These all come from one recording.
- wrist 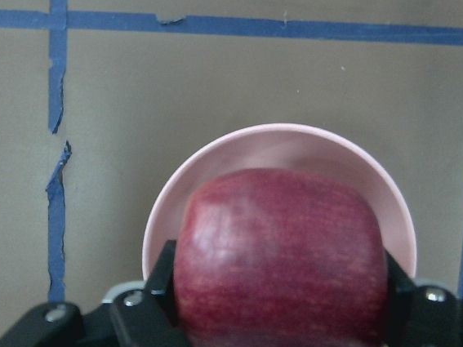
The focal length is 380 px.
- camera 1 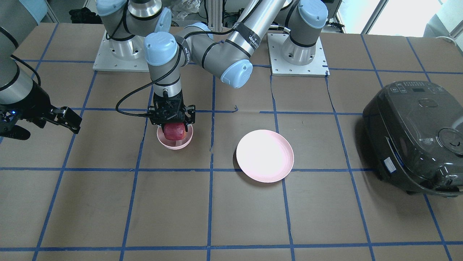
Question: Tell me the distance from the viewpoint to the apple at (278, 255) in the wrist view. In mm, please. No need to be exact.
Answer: 116 millimeters

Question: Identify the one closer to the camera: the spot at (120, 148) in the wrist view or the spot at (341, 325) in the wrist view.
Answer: the spot at (341, 325) in the wrist view

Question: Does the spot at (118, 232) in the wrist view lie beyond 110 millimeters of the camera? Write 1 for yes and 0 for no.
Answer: 1

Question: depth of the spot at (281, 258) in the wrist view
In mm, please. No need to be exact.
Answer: 116 millimeters

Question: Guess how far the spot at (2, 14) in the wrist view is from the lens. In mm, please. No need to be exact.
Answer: 213 millimeters

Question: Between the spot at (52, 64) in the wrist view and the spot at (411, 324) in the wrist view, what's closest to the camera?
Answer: the spot at (411, 324) in the wrist view

